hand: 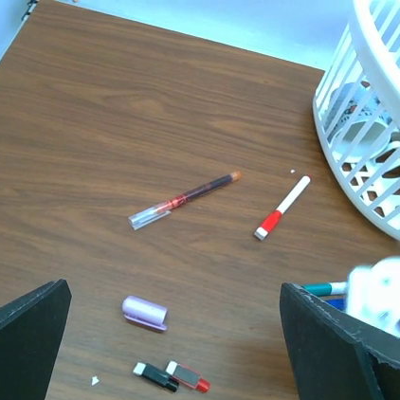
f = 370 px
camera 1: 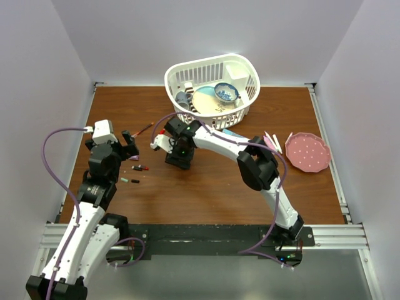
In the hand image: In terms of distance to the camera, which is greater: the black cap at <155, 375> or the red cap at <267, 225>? The red cap.
